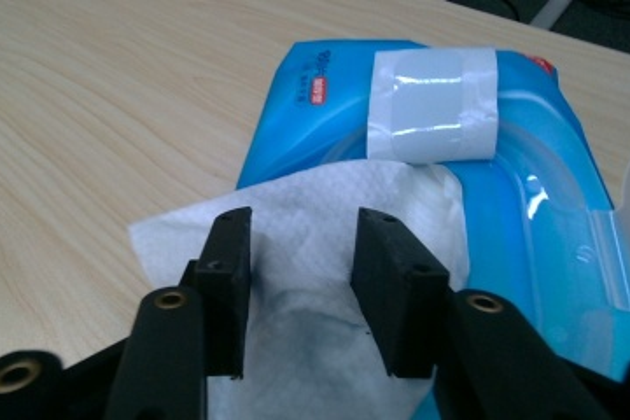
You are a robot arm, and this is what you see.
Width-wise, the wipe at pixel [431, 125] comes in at 0.036 metres.
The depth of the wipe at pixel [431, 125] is 0.115 metres.
